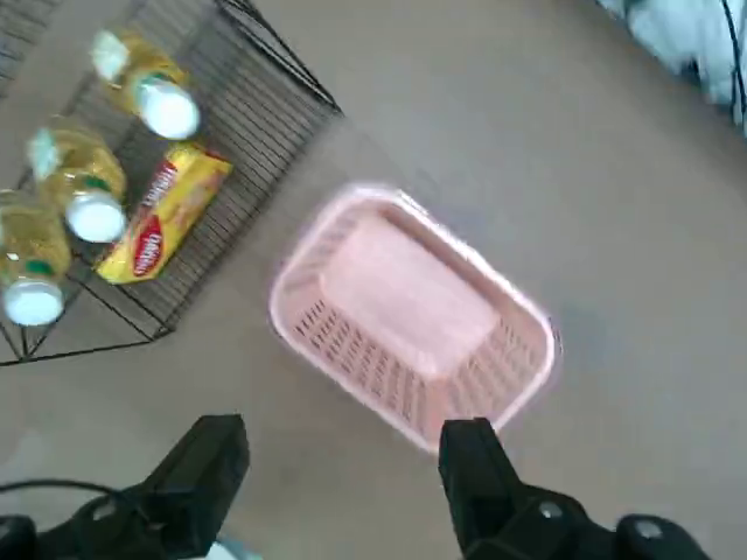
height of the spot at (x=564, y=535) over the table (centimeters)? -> around 54.8 centimeters
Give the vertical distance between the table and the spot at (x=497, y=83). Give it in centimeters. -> around 0.0 centimeters
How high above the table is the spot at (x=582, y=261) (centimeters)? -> around 0.0 centimeters
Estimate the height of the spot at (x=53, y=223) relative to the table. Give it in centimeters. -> around 18.9 centimeters
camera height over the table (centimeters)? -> around 62.6 centimeters
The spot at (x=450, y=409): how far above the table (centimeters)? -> around 8.5 centimeters
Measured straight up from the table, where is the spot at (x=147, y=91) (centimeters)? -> around 26.1 centimeters
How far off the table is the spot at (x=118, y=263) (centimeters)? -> around 9.6 centimeters
